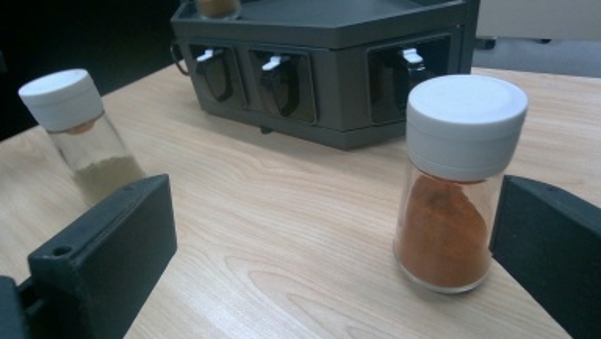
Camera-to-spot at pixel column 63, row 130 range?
11.5 inches
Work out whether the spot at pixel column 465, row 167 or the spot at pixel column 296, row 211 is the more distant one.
the spot at pixel column 296, row 211
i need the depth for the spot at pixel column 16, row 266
12.0 inches
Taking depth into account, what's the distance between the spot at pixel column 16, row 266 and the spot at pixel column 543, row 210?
15.4 inches
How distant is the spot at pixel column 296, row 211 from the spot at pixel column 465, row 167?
6.8 inches
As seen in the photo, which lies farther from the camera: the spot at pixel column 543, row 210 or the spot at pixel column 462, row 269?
the spot at pixel column 462, row 269
